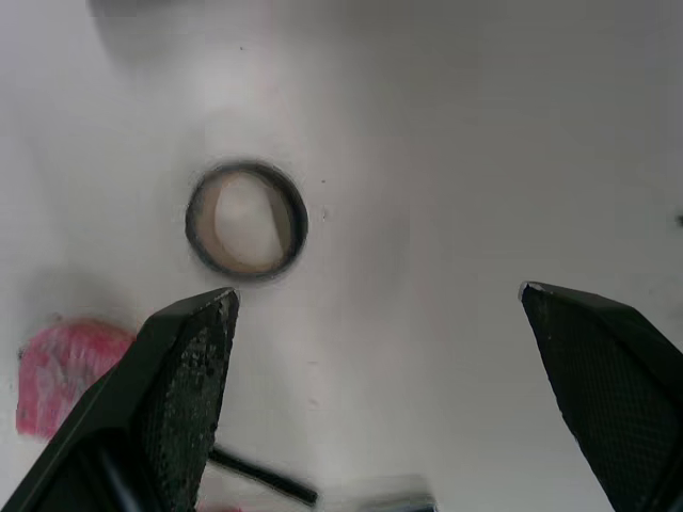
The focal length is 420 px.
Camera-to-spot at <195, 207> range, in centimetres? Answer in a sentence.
The distance from the camera to the spot at <195, 207> is 15 cm.
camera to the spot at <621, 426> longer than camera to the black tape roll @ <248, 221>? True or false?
False.
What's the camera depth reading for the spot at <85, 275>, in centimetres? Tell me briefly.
The depth of the spot at <85, 275> is 16 cm.
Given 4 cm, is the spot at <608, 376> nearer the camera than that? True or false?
False.
